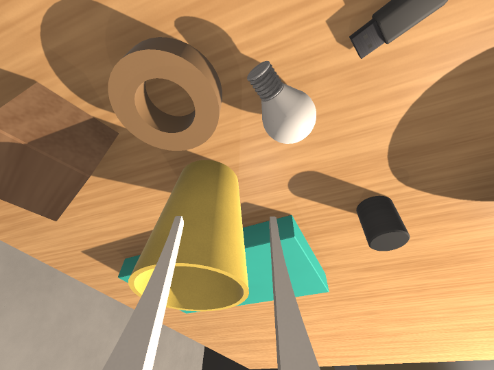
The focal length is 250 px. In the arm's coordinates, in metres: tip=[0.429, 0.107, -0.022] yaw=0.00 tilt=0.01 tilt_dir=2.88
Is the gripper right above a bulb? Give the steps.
Bulb: pixel (282, 106)
Where the gripper would land: (235, 123)
Offset right in the image ≈ 0.026 m
Offset up in the image ≈ 0.026 m
Image right, in the arm's axes = (cos(yaw), sin(yaw)) = (cos(0.00), sin(0.00)) = (1.000, 0.000)
Image up, in the arm's axes = (-sin(yaw), cos(yaw)) = (0.000, 1.000)
Move = offset right × image right + offset up × image up = 0.026 × (1.000, 0.000) + 0.026 × (0.000, 1.000) = (0.026, 0.026) m
Target = tip + move = (0.429, 0.107) + (0.026, 0.026) = (0.455, 0.133) m
Distance to move = √(0.026² + 0.026²) = 0.037 m
Lined up (within 0.02 m)? 0.037 ≥ 0.02, so no
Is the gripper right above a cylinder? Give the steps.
Cylinder: pixel (382, 224)
Where the gripper would land: (235, 123)
Offset right in the image ≈ 0.111 m
Offset up in the image ≈ -0.069 m
Image right, in the arm's axes = (cos(yaw), sin(yaw)) = (cos(0.00), sin(0.00)) = (1.000, 0.000)
Image up, in the arm's axes = (-sin(yaw), cos(yaw)) = (0.000, 1.000)
Move = offset right × image right + offset up × image up = 0.111 × (1.000, 0.000) + (-0.069) × (0.000, 1.000) = (0.111, -0.069) m
Target = tip + move = (0.429, 0.107) + (0.111, -0.069) = (0.540, 0.038) m
Distance to move = √(0.111² + (-0.069)²) = 0.131 m
Lined up (within 0.02 m)? 0.131 ≥ 0.02, so no
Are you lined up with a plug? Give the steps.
Plug: pixel (392, 23)
Where the gripper would land: (235, 123)
Offset right in the image ≈ 0.074 m
Offset up in the image ≈ 0.058 m
Image right, in the arm's axes = (cos(yaw), sin(yaw)) = (cos(0.00), sin(0.00)) = (1.000, 0.000)
Image up, in the arm's axes = (-sin(yaw), cos(yaw)) = (0.000, 1.000)
Move = offset right × image right + offset up × image up = 0.074 × (1.000, 0.000) + 0.058 × (0.000, 1.000) = (0.074, 0.058) m
Target = tip + move = (0.429, 0.107) + (0.074, 0.058) = (0.503, 0.165) m
Distance to move = √(0.074² + 0.058²) = 0.094 m
Lined up (within 0.02 m)? 0.094 ≥ 0.02, so no
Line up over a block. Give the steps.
Block: pixel (47, 151)
Where the gripper would land: (235, 123)
Offset right in the image ≈ -0.094 m
Offset up in the image ≈ 0.008 m (measured parallel to the ground, though from here the point appears below the landing spot)
Image right, in the arm's axes = (cos(yaw), sin(yaw)) = (cos(0.00), sin(0.00)) = (1.000, 0.000)
Image up, in the arm's axes = (-sin(yaw), cos(yaw)) = (0.000, 1.000)
Move = offset right × image right + offset up × image up = -0.094 × (1.000, 0.000) + 0.008 × (0.000, 1.000) = (-0.094, 0.008) m
Target = tip + move = (0.429, 0.107) + (-0.094, 0.008) = (0.335, 0.115) m
Distance to move = √((-0.094)² + 0.008²) = 0.094 m
Lined up to begin with (within 0.02 m)? 0.094 ≥ 0.02, so no
